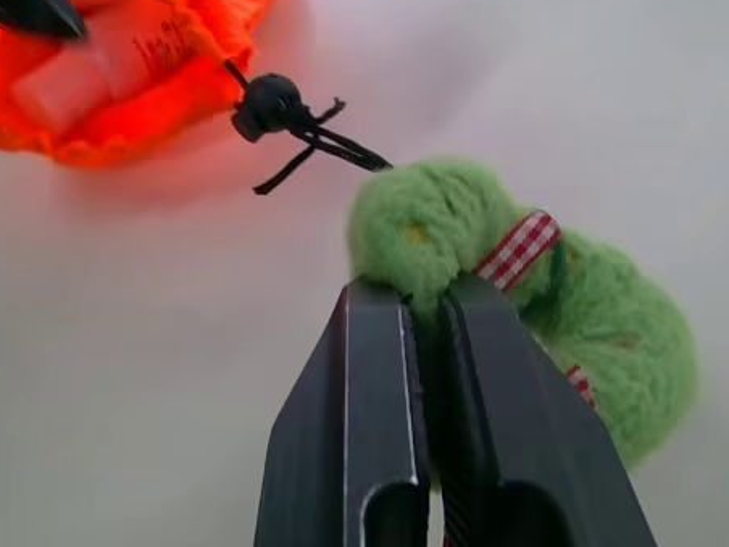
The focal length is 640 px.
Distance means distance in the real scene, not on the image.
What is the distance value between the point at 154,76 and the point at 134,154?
0.031 meters

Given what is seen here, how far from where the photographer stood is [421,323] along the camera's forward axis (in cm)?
8.5

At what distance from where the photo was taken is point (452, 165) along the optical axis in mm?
98

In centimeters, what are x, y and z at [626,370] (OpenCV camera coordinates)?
(4.1, 1.5, 10.0)

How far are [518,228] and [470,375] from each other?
3.8 centimetres

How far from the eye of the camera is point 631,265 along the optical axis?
11.0cm

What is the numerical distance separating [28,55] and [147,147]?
0.183 feet

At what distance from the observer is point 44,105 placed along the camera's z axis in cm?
21.7

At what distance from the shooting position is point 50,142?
0.219 m

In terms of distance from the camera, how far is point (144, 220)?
0.222m

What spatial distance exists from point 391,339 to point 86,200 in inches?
7.70

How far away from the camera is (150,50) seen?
8.95 inches

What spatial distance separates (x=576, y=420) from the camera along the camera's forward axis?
0.065 m

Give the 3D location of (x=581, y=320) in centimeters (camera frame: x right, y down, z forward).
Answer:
(3.6, 0.8, 10.5)

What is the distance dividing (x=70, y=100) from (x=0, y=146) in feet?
0.097

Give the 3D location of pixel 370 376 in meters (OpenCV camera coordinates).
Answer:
(0.001, 0.011, 0.068)

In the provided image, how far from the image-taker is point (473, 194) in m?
0.096
